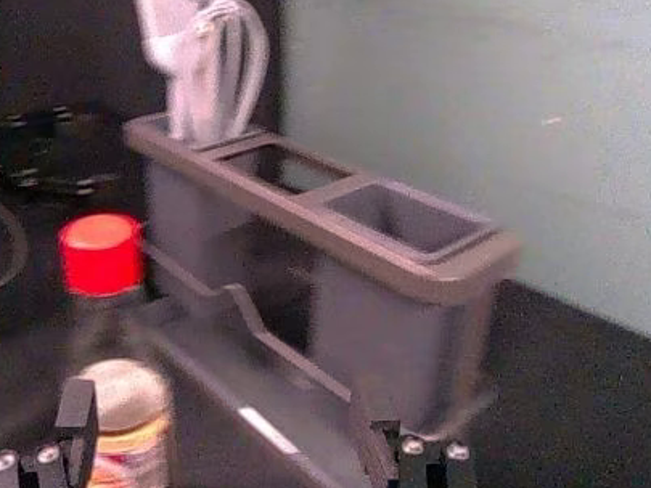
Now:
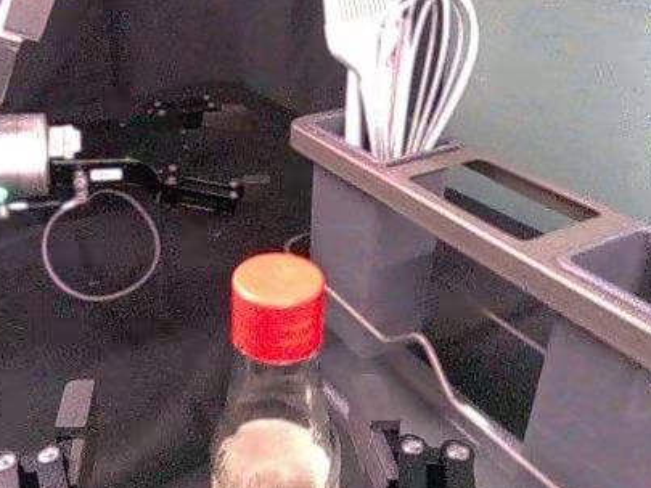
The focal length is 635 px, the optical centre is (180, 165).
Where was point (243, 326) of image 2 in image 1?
[73, 270]
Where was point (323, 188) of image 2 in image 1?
[156, 177]
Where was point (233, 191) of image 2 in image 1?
[86, 188]
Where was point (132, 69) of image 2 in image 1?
out of view
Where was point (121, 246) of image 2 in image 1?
out of view
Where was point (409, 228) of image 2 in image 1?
[226, 204]
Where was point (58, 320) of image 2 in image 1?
out of view
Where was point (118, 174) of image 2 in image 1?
out of view
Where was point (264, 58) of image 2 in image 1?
[124, 77]
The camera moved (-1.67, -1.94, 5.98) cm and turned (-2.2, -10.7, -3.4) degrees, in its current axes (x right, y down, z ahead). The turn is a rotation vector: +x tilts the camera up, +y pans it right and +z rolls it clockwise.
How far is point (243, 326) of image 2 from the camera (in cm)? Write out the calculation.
Match in image 1: (73, 270)
Lens distortion: small
Without the rotation = (73, 270) rotated by (2.2, 10.7, 3.4) degrees = (188, 241)
Shift in y = 241 - 326 = -85 px
Pixels from centre = 241 - 165 = 76 px
Depth = (focal length * move down - pixels from centre * move ahead) / shift = (635 * (-1.94) - 76 * 5.98) / (-85) = (-1231.9 - 454.48) / (-85) = -1686.38 / (-85) = 19.8 cm
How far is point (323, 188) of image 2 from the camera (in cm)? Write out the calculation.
Match in image 1: (156, 177)
Lens distortion: small
Without the rotation = (156, 177) rotated by (2.2, 10.7, 3.4) degrees = (275, 155)
Shift in x = 275 - 323 = -48 px
Pixels from centre = 275 - 180 = 95 px
Depth = (focal length * move right - pixels from centre * move ahead) / shift = (635 * (-1.67) - 95 * 5.98) / (-48) = (-1060.45 - 568.1) / (-48) = -1628.55 / (-48) = 33.9 cm
